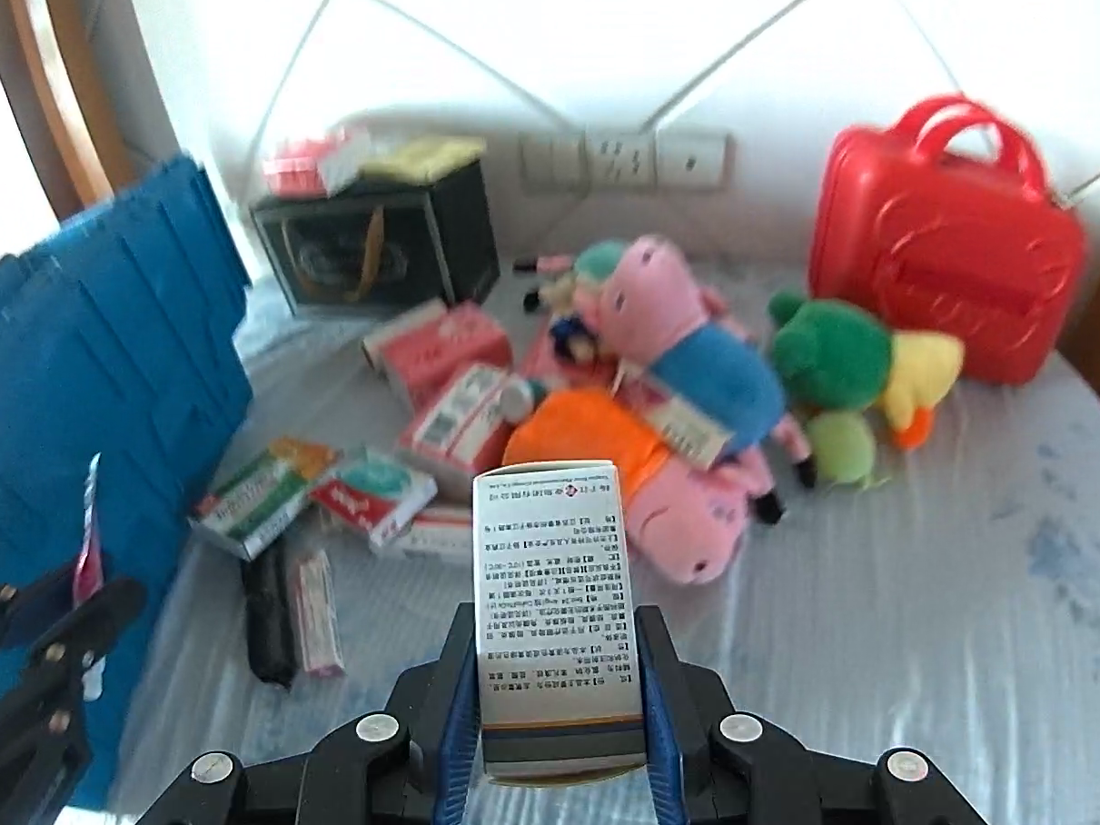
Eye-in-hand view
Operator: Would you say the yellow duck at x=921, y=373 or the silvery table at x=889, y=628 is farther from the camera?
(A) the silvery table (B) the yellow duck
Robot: (B)
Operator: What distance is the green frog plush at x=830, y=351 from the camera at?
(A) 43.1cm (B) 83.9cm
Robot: (A)
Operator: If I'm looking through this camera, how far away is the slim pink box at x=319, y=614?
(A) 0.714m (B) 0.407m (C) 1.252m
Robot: (B)
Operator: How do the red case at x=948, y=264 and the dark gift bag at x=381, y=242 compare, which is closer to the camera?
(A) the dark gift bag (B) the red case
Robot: (B)
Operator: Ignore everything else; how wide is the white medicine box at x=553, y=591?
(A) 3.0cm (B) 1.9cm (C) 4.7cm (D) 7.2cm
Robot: (A)
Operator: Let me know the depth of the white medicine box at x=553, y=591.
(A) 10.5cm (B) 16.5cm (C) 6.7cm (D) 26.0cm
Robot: (A)
